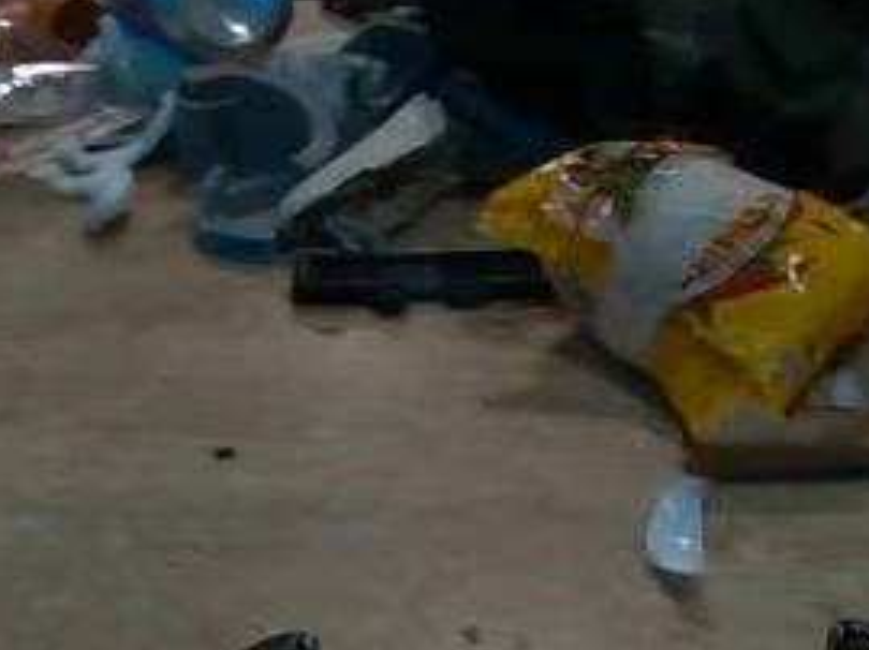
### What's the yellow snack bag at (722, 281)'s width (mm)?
61 mm, roughly.

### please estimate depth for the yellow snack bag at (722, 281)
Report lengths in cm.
Roughly 34.6 cm from the viewpoint.

